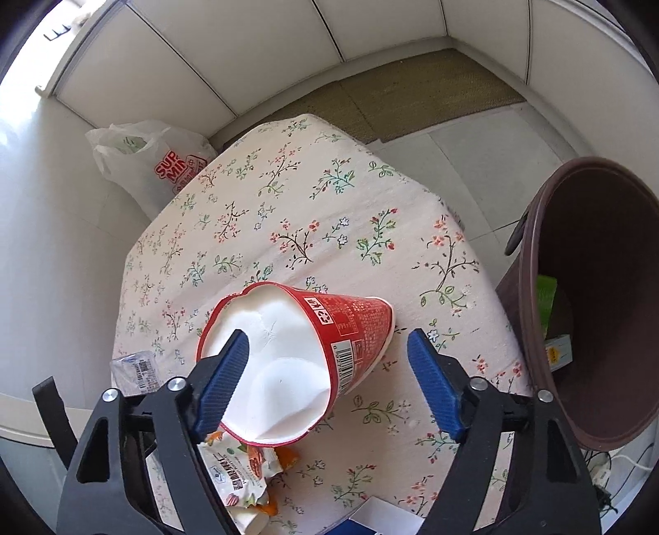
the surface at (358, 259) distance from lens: 0.21 meters
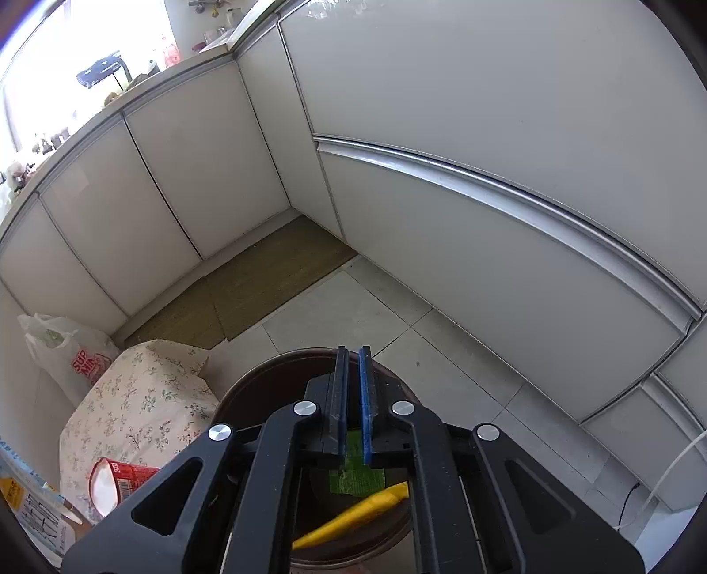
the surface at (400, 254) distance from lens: 0.55 meters
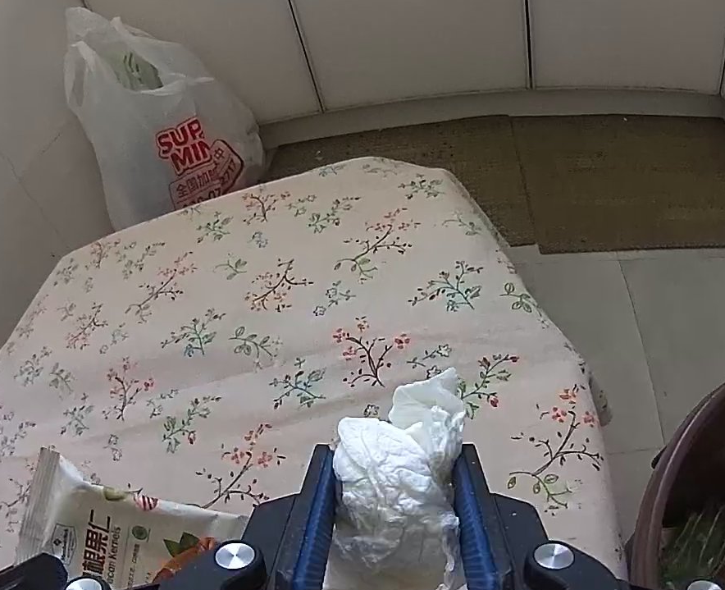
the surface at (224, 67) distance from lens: 0.88 meters
